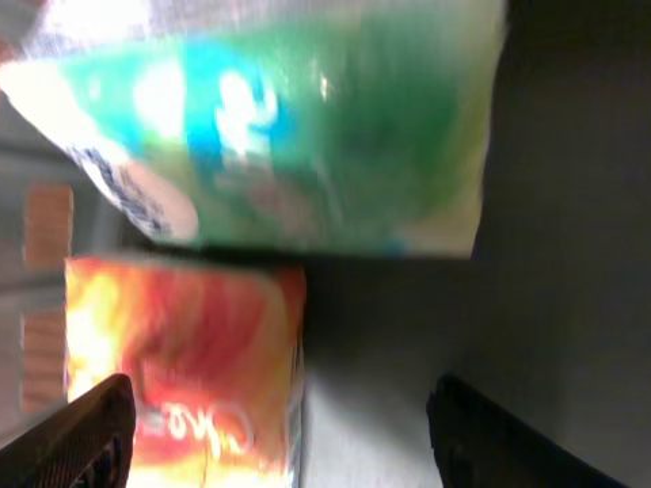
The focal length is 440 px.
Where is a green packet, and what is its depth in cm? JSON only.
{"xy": [284, 134], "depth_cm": 6.1}
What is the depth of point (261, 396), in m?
0.089
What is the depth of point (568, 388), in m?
0.088
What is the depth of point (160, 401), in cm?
9.1
